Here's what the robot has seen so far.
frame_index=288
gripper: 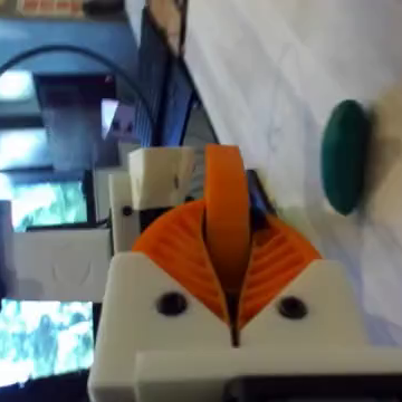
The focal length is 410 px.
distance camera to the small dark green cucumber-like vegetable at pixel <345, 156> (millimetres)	308
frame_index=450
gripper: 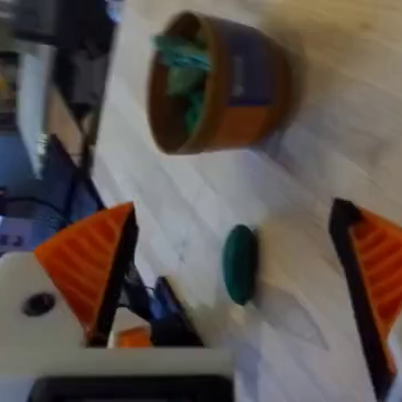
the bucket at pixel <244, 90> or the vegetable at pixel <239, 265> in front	bucket
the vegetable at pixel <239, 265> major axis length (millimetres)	87
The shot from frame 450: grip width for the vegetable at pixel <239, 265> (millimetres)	38
